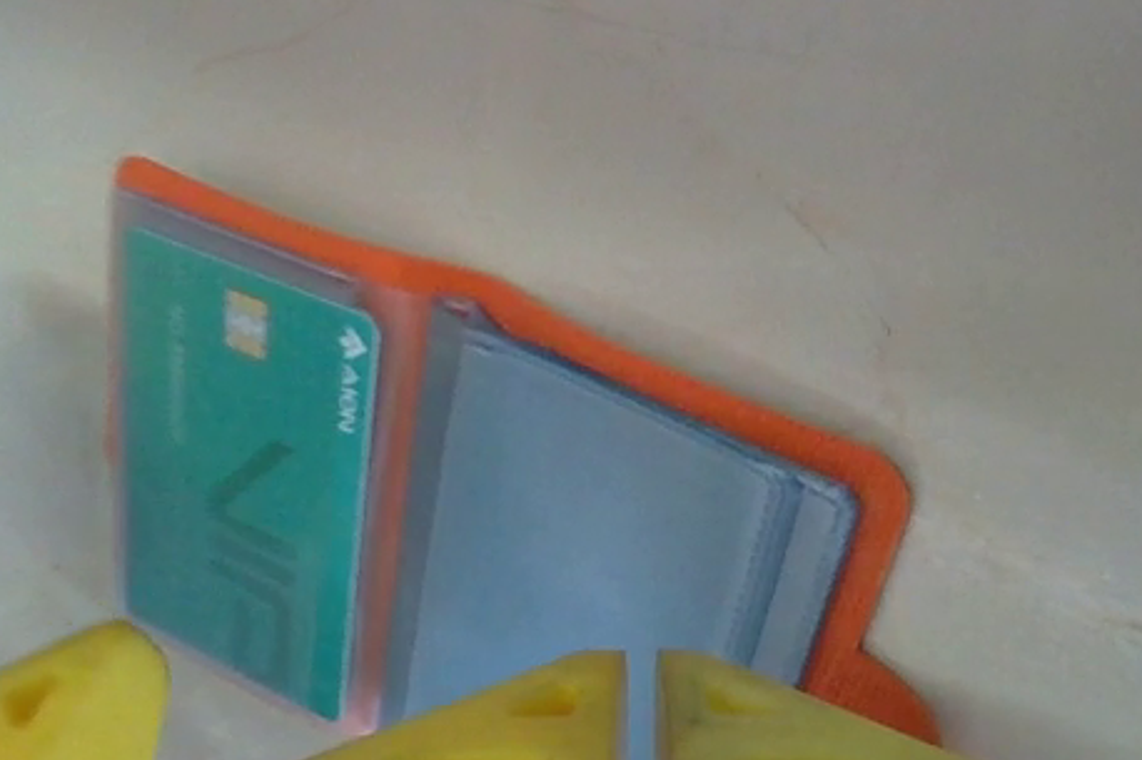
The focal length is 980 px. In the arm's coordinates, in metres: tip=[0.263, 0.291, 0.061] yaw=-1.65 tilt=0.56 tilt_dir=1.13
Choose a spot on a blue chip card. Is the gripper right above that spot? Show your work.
Blue chip card: at (245, 377)
Going straight down, the gripper lands at: (804, 526)
Offset right in the image ≈ -0.099 m
Offset up in the image ≈ 0.007 m
Image right, in the arm's axes = (cos(yaw), sin(yaw)) = (cos(-1.65), sin(-1.65)) = (-0.079, -0.997)
Image up, in the arm's axes = (-sin(yaw), cos(yaw)) = (0.997, -0.079)
Move = offset right * image right + offset up * image up = -0.099 * (-0.079, -0.997) + 0.007 * (0.997, -0.079) = (0.015, 0.098) m
New position = tip + move = (0.263, 0.291) + (0.015, 0.098) = (0.278, 0.389) m
Distance to move = sqrt(0.015^2 + 0.098^2) = 0.099 m
Lined up (within 0.02 m)? 0.099 >= 0.02, so no
